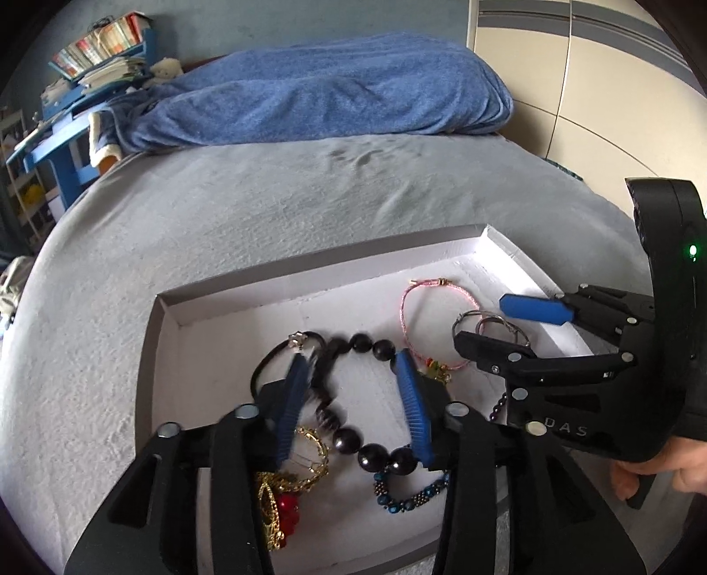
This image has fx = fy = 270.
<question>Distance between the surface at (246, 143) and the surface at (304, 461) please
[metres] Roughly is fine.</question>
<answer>The distance is about 0.74m.</answer>
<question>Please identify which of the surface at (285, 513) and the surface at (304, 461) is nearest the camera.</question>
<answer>The surface at (285, 513) is closer to the camera.</answer>
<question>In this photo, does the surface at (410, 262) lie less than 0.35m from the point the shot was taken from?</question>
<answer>Yes</answer>
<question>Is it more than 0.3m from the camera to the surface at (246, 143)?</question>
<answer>Yes</answer>
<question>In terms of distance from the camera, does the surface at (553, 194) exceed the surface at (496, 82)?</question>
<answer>No</answer>
